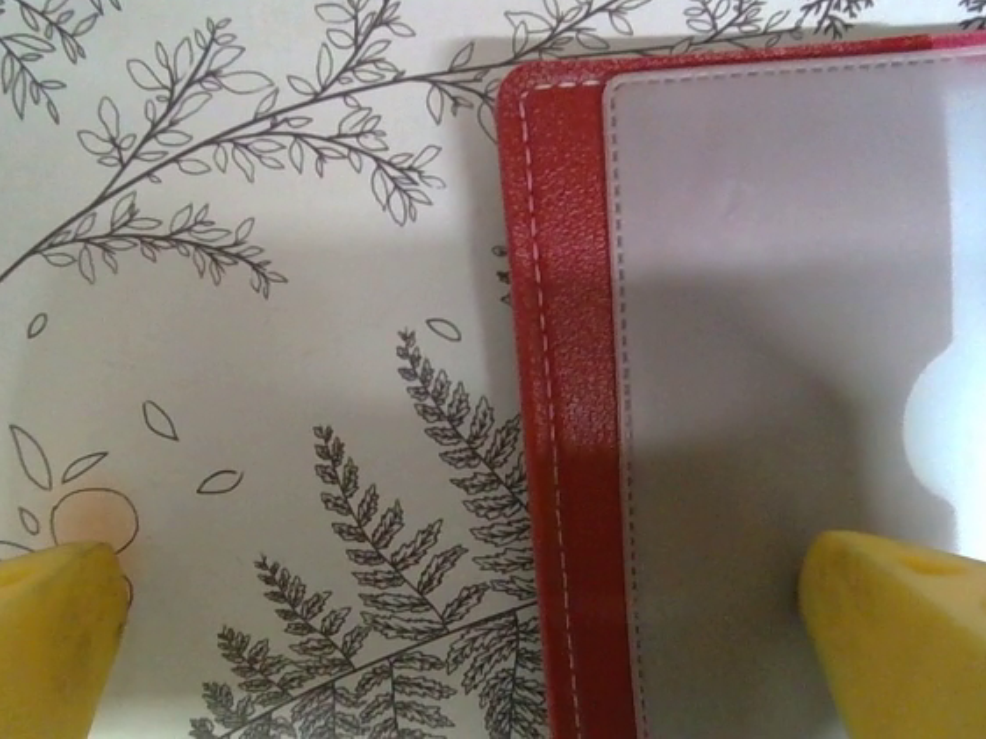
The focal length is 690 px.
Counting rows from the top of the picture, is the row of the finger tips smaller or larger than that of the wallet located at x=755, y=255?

larger

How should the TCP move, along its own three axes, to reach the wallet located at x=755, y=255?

right by 3.8 centimeters, up by 4.0 centimeters, forward by 1.5 centimeters

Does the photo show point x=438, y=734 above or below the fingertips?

below

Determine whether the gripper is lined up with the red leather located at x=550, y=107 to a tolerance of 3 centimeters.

no

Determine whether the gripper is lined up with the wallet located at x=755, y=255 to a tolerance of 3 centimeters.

no

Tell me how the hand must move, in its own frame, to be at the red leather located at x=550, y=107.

right by 1.1 centimeters, up by 5.8 centimeters, forward by 2.0 centimeters

